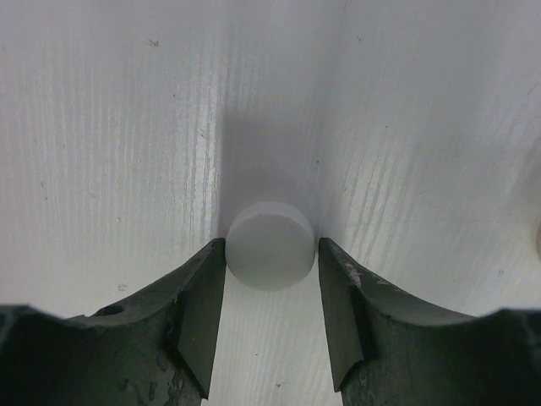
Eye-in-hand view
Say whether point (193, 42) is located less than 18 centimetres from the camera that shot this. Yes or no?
Yes.
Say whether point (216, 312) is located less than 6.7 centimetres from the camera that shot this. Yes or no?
No.
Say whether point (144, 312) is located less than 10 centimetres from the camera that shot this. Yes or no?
Yes.
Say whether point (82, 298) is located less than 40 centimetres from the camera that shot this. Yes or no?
Yes.
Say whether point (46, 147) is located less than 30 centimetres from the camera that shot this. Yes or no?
Yes.
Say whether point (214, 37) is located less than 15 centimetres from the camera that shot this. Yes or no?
Yes.
